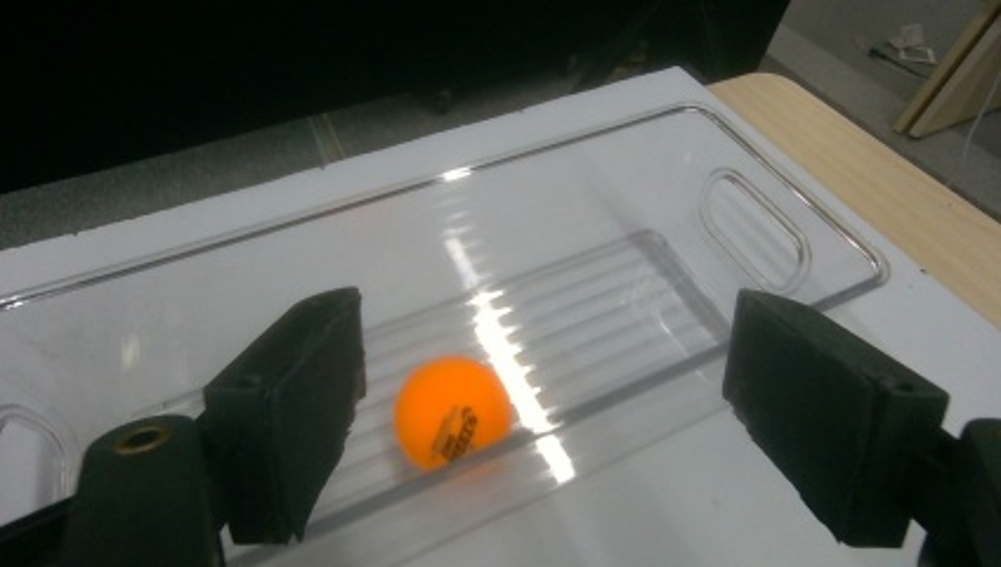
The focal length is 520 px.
| estimated depth of the orange ball at pixel 454,405 | 163 millimeters |
| the orange ball at pixel 454,405 width | 37 millimeters |
